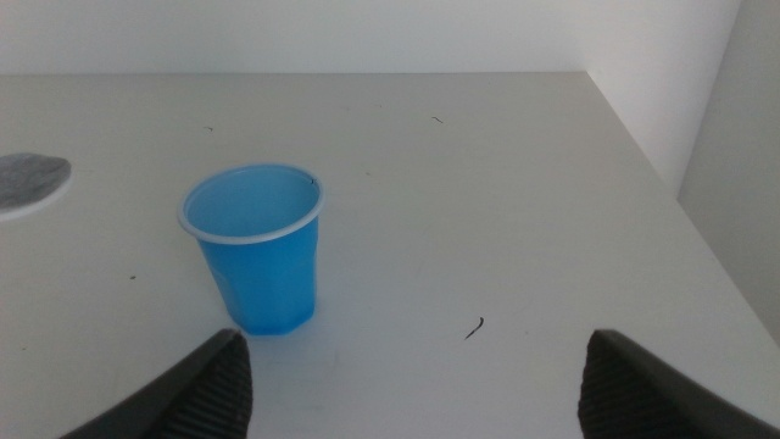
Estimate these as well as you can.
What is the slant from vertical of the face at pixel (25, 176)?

88 deg

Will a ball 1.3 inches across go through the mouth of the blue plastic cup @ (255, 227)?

Yep

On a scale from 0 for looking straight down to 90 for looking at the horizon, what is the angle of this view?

54 deg

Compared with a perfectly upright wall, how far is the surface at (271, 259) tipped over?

9 deg

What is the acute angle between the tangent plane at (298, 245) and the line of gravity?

9 deg

